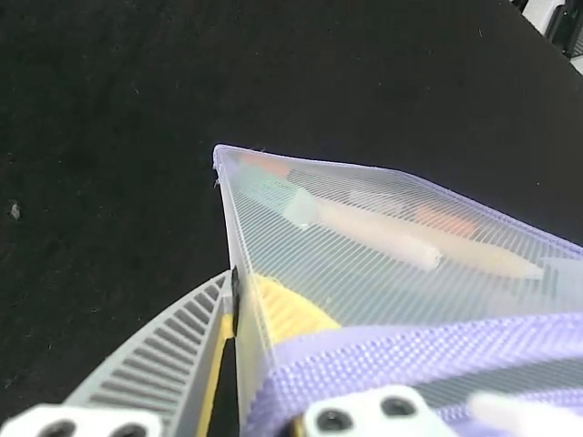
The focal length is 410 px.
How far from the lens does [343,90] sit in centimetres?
33.2

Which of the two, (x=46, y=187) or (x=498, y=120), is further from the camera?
(x=498, y=120)

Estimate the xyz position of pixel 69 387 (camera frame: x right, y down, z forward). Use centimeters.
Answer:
(-14.1, 10.7, 26.2)

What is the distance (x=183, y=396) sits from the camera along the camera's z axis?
85 millimetres

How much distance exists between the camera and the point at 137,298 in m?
0.276

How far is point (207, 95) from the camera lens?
0.984ft

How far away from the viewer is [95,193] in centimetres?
27.6

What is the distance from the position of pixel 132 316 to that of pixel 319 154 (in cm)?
17.7

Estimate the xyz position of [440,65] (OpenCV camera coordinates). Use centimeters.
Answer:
(13.0, -13.4, 36.0)

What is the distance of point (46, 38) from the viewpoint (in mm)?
269

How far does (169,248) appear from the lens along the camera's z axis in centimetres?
28.3

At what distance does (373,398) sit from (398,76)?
1.052 feet

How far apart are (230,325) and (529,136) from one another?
365 mm

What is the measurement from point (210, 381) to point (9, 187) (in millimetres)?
228

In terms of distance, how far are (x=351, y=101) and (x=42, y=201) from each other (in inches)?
9.24

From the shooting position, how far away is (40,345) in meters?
0.262

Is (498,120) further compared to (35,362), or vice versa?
(498,120)

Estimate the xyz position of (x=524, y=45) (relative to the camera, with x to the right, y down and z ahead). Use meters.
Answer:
(0.218, -0.162, 0.386)

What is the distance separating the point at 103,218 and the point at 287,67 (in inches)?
6.89

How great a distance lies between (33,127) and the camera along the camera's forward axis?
0.266 metres
